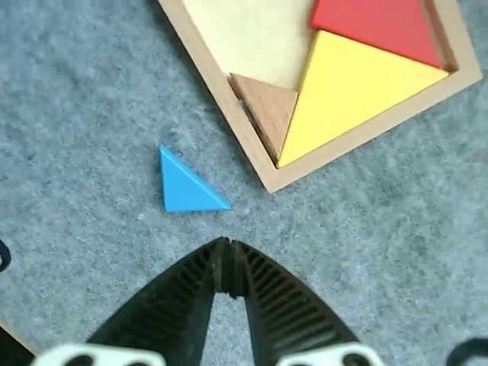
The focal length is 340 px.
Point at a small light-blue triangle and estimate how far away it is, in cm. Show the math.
Pixel: (185, 187)
Edges: (166, 211), (197, 174)
Size in pixels = √((197 − 166)² + (211 − 174)²) = 48 px
True size ≈ 2.5 cm
Depth = focal length × true size ÷ size in pixels = 340 × 2.5 ÷ 48 = 17.7 cm
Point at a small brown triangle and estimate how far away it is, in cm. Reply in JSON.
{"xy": [268, 107], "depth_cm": 16.5}
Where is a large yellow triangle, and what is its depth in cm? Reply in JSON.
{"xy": [351, 83], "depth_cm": 16.4}
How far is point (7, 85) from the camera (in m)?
0.165
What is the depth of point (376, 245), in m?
0.196
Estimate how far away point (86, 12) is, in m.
0.159
